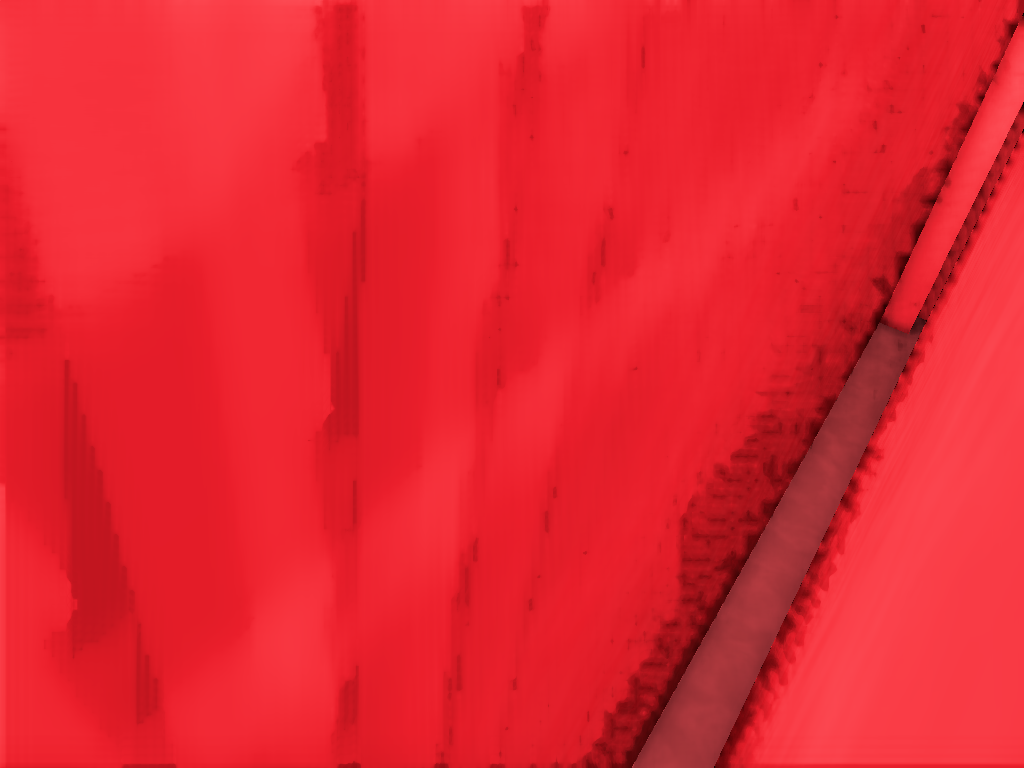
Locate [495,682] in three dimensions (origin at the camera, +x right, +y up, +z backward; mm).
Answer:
(-5, -89, -262)

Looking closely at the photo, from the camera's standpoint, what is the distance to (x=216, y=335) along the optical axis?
0.091m

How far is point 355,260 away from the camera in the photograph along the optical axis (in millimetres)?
107

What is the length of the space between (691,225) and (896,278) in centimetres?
151.4

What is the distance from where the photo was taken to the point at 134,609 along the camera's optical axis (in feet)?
0.324

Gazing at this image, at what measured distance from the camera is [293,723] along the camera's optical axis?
0.490ft

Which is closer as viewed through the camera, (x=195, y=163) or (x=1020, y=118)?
(x=195, y=163)

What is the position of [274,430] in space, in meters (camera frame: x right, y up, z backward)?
(-0.029, -0.006, -0.107)

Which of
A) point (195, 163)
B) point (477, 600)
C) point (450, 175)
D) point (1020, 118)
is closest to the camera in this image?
point (195, 163)

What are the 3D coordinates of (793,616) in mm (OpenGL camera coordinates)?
(267, -221, -835)

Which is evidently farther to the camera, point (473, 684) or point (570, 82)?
point (473, 684)

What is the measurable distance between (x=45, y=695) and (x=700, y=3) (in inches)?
6.15

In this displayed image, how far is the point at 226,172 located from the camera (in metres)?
0.083

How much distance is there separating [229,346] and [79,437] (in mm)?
18

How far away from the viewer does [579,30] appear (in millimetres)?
131

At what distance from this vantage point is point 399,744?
0.677 feet

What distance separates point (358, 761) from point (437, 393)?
0.092 m

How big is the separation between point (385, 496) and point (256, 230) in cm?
6.3

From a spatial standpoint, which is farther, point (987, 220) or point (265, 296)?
point (987, 220)

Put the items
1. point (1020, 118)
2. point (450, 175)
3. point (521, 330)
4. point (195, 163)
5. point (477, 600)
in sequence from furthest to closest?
point (1020, 118) > point (477, 600) > point (521, 330) > point (450, 175) > point (195, 163)

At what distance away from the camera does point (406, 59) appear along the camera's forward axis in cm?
9.9

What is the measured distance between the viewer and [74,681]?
95mm
